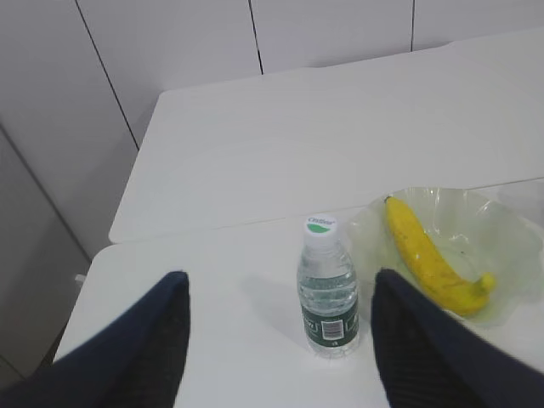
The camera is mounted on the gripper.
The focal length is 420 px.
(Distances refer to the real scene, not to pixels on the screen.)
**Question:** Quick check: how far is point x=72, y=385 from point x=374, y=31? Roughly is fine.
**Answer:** 107 centimetres

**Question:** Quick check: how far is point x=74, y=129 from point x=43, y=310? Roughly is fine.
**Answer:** 56 centimetres

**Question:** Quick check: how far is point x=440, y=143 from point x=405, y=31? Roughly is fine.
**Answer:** 42 centimetres

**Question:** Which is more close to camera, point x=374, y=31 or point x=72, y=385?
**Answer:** point x=72, y=385

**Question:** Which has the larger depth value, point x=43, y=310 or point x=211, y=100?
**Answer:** point x=43, y=310

